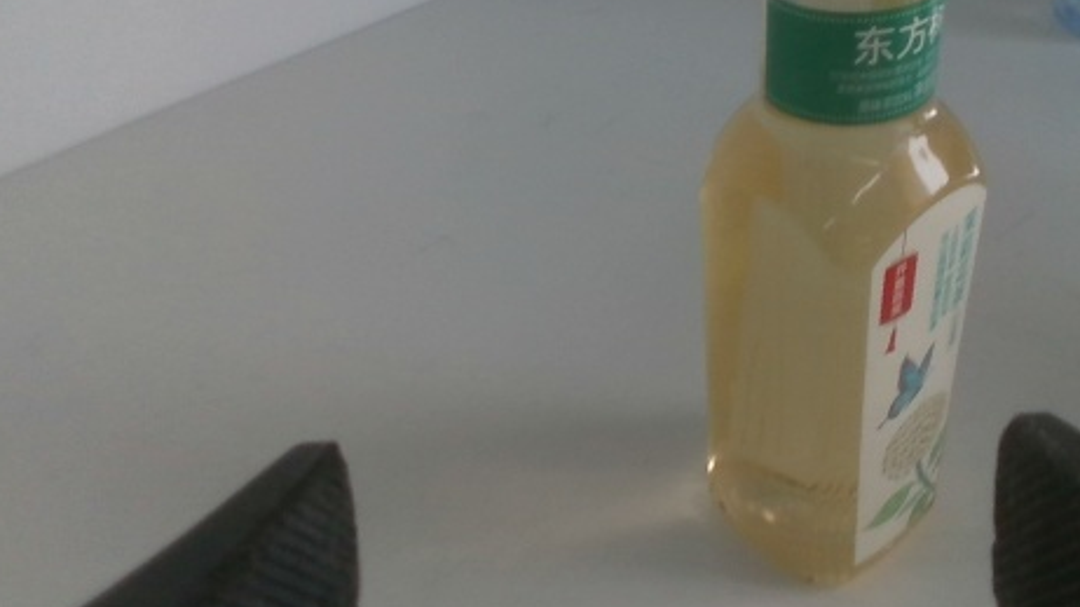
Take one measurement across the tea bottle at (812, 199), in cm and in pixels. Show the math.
Actual span ≈ 6.7 cm
Opposite edges: (701, 199), (985, 199)
Apparent span = 985 - 701 = 284 px
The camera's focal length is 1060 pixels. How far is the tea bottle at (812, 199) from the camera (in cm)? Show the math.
Depth = focal length * actual span / apparent span = 1060 * 6.7 / 284 = 25.0 cm
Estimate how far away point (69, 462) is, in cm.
36.7
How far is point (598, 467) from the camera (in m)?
0.351
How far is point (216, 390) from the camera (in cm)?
39.2
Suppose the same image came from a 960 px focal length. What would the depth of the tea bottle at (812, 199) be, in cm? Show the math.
Depth = focal length * actual span / apparent span = 960 * 6.7 / 284 = 22.6 cm
